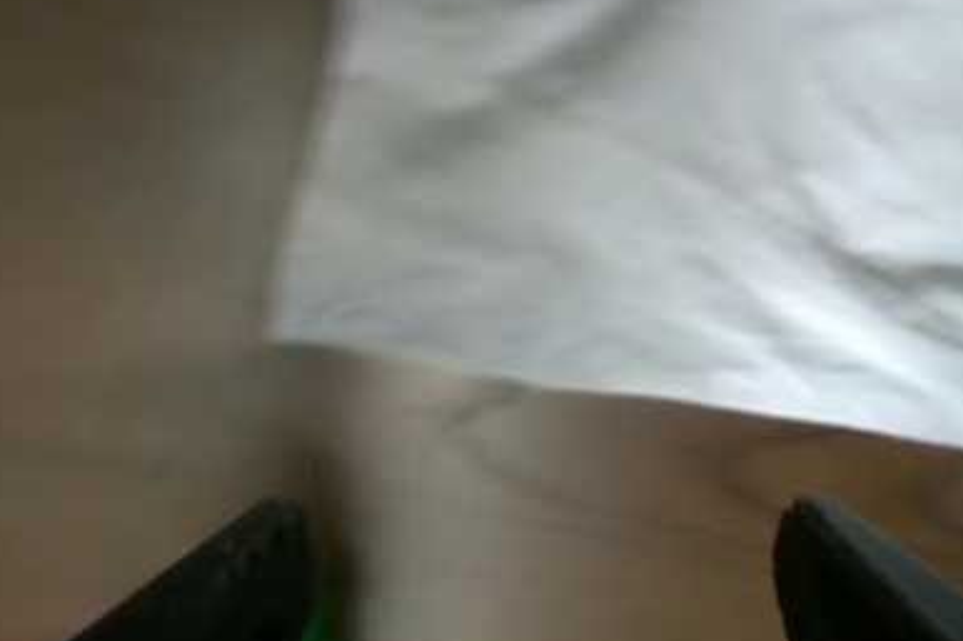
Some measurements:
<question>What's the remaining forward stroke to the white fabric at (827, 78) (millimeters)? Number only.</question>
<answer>177</answer>
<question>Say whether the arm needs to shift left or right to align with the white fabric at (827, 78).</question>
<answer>right</answer>
